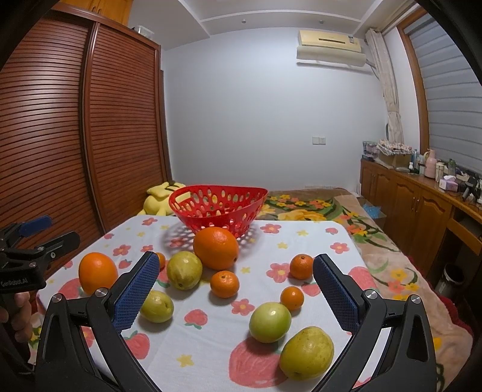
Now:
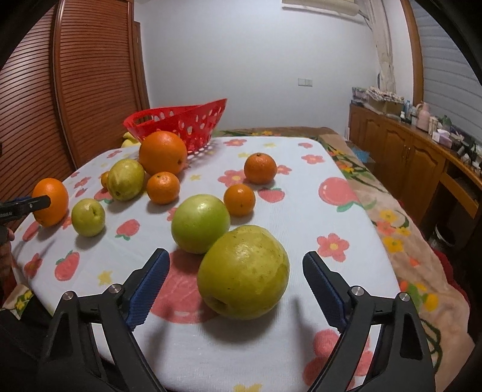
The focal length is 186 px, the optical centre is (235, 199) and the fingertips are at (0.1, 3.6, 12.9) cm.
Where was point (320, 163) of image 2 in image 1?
[346, 252]
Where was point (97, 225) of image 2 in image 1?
[168, 315]
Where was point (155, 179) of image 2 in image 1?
[220, 278]
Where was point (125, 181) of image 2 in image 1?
[189, 276]
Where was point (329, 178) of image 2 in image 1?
[354, 267]
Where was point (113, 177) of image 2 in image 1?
[177, 270]
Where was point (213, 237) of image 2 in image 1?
[282, 332]
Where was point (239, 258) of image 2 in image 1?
[312, 351]
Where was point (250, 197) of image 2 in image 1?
[301, 297]
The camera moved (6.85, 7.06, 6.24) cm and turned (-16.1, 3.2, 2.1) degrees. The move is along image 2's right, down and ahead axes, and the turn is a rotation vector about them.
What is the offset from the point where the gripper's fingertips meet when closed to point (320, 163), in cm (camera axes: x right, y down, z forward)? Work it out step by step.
In image 1: (346, 252)
Lens distortion: too large to triangulate
Depth ≈ 30.8 cm
Right of the camera ≈ 15.4 cm
Down from the camera ≈ -6.5 cm
Offset = (right, down, depth) - fingertips = (15.4, -6.5, 30.8) - (0.1, 3.6, 12.9) = (15.3, -10.1, 17.9) cm
Between the fingers? no
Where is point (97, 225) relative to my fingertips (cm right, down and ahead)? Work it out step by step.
In image 1: (168, 315)
Lens distortion: too large to triangulate
Depth ≈ 18.1 cm
Right of the camera ≈ -17.1 cm
Down from the camera ≈ 3.2 cm
Offset = (right, down, depth) - fingertips = (-17.1, 3.2, 18.1) - (0.1, 3.6, 12.9) = (-17.2, -0.4, 5.2) cm
Between the fingers? no
